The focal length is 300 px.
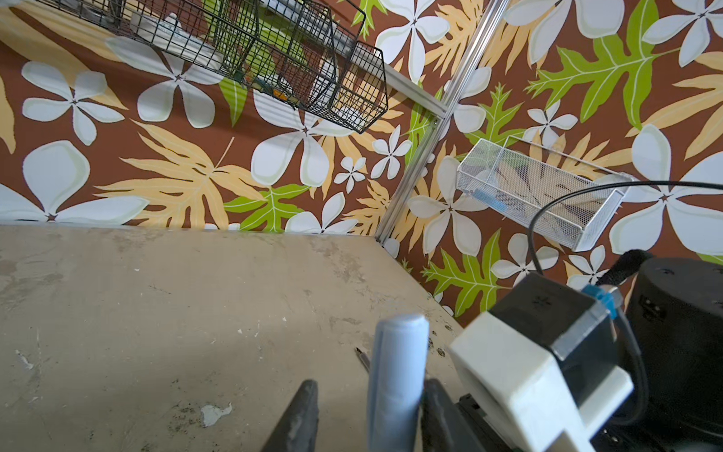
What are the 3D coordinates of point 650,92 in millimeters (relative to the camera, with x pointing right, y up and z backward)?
(523, 225, -532)

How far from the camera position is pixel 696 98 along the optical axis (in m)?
0.490

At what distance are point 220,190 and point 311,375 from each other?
369 millimetres

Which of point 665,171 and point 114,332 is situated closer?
point 114,332

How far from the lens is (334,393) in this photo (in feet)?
1.319

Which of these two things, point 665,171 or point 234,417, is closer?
point 234,417

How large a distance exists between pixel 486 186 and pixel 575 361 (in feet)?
1.964

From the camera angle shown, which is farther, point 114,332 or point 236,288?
point 236,288

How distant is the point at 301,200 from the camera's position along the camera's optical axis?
716mm

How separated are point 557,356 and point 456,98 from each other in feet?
2.707

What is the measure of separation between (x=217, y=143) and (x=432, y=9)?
516mm

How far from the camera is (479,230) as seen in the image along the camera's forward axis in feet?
2.471

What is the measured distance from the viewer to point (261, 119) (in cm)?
56.3

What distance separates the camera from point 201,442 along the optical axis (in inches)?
11.59

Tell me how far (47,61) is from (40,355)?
1.047 ft

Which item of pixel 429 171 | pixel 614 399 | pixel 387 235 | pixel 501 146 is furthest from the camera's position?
pixel 387 235

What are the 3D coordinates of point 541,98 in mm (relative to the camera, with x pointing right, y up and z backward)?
(402, 266, -663)

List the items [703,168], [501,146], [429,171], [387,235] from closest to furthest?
[703,168], [501,146], [429,171], [387,235]

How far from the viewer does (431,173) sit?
865 millimetres

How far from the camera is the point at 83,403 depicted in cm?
28.1

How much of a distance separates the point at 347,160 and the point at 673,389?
2.184 ft

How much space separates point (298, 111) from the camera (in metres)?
0.596

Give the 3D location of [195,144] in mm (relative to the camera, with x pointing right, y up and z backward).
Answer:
(-279, 129, -520)
